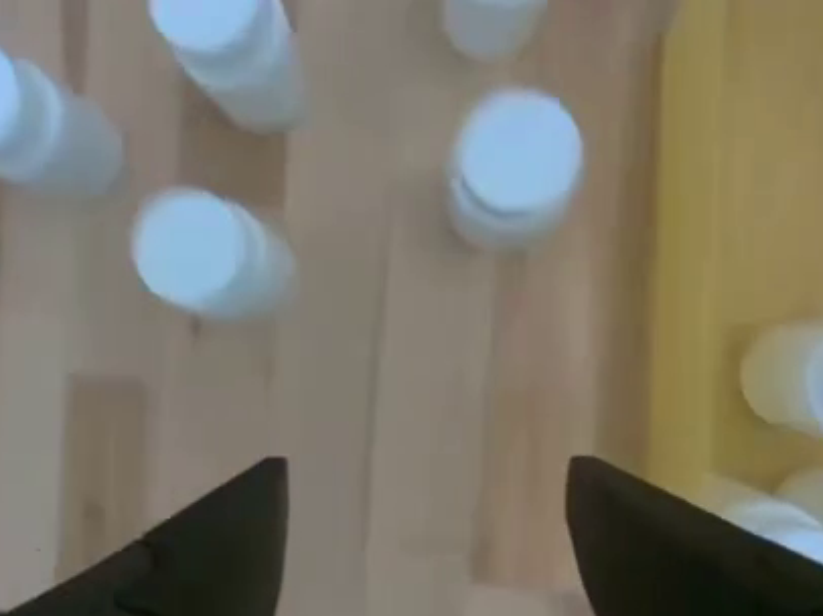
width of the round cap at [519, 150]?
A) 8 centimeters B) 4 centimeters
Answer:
B
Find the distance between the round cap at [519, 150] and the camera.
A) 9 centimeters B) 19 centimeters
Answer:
B
